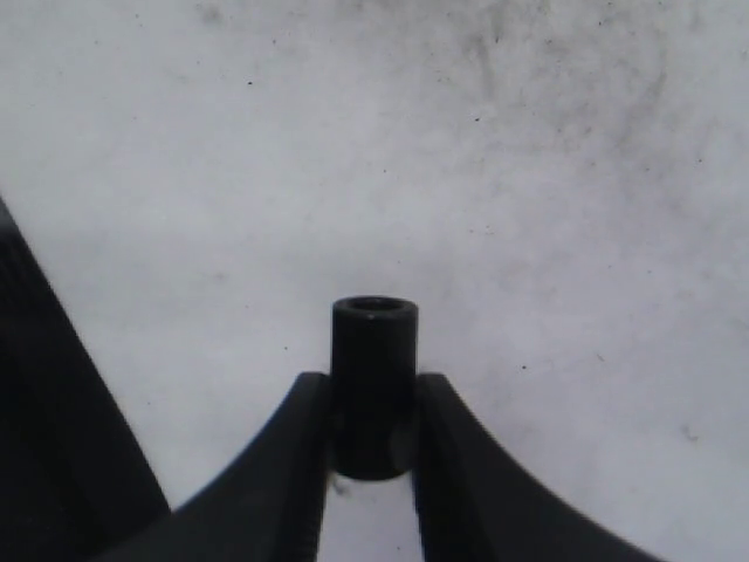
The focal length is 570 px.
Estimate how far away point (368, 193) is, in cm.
27.7
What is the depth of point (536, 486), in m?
0.076
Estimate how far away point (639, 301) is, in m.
0.294
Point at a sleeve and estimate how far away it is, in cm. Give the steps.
Location: (375, 340)
Edges: (373, 480), (374, 296)
Apparent span = sqrt((374 - 373)**2 + (480 - 296)**2) = 184 px
Physical span ~ 3.7 cm
Distance = focal length * physical span / apparent span = 570 * 3.7 / 184 = 11.5 cm
